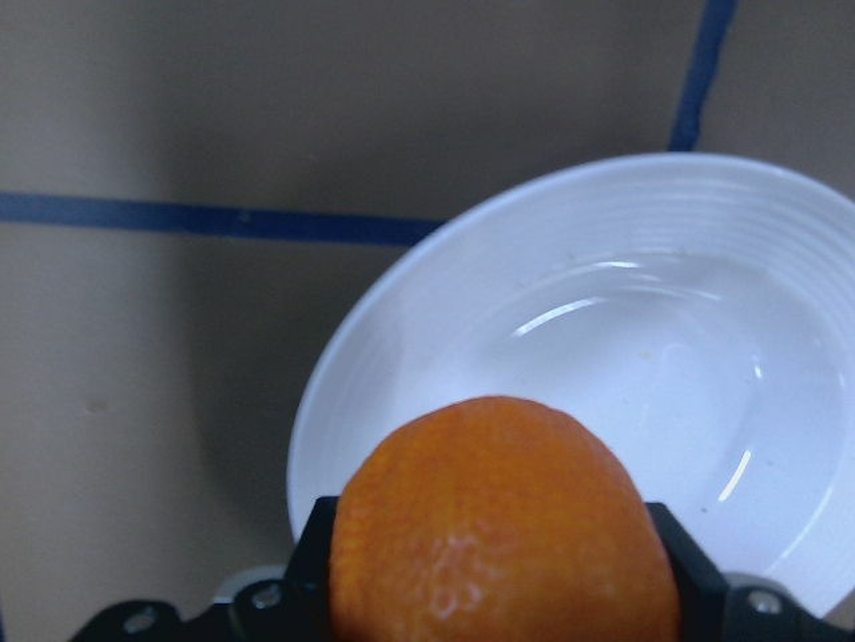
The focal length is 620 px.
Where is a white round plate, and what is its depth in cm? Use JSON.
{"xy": [663, 297], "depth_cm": 20.9}
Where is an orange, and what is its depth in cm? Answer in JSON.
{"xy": [490, 524], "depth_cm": 11.1}
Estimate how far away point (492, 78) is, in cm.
19.4
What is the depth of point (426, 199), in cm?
20.6
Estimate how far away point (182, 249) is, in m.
0.206
